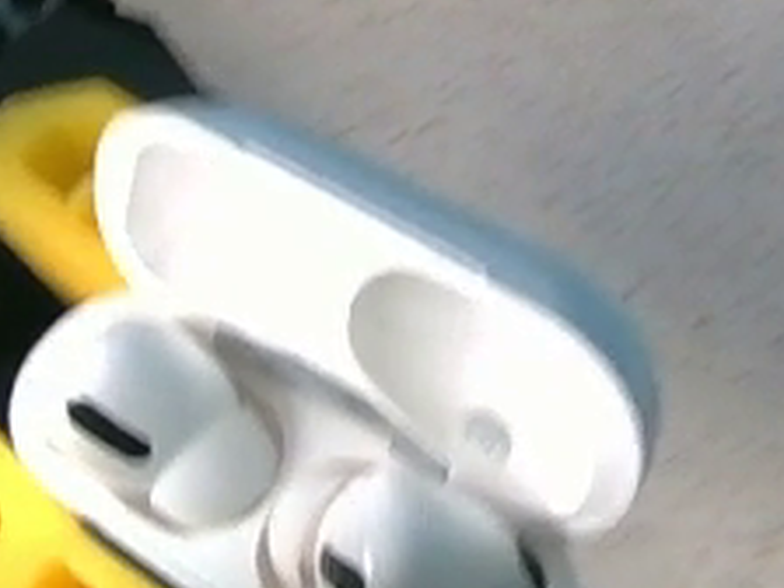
Would a computed width ratio of the white earbud at (166, 428) over the white case at (376, 323) above one be a mistake? yes
Suppose the white case at (376, 323) gets the label 'smaller item' and the white earbud at (166, 428) gets 'larger item'. Is that labeling mistaken? yes
